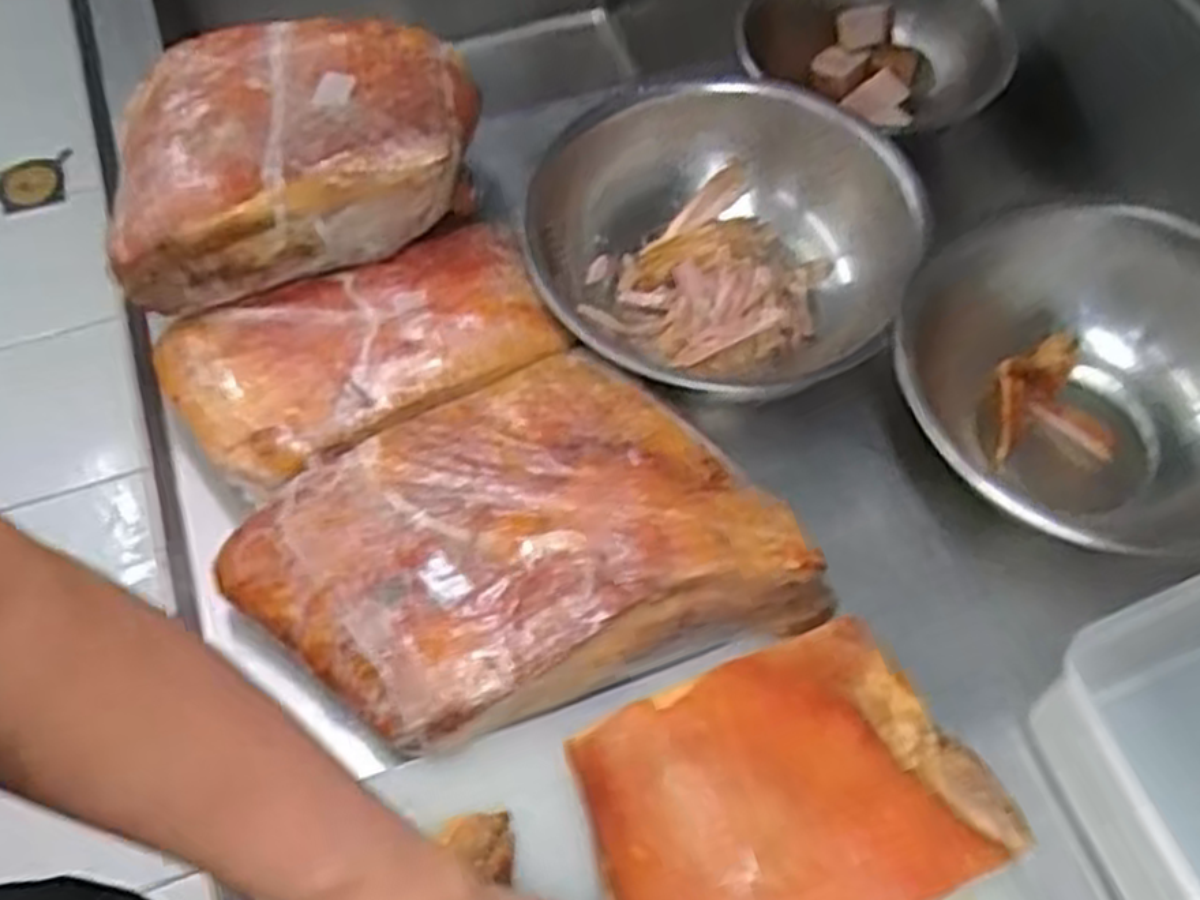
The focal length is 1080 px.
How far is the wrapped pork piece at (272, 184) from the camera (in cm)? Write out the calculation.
Edges: (113, 208), (480, 100)
Actual size ≈ 23.5 cm
Size in pixels = √((480 − 113)² + (208 − 100)²) = 383 px
Distance = focal length × actual size ÷ size in pixels = 1080 × 23.5 ÷ 383 = 66.3 cm
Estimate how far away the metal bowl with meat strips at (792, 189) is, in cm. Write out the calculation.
Edges: (522, 235), (930, 235)
Actual size ≈ 26.0 cm
Size in pixels = 930 − 522 = 408 px
Distance = focal length × actual size ÷ size in pixels = 1080 × 26.0 ÷ 408 = 68.8 cm
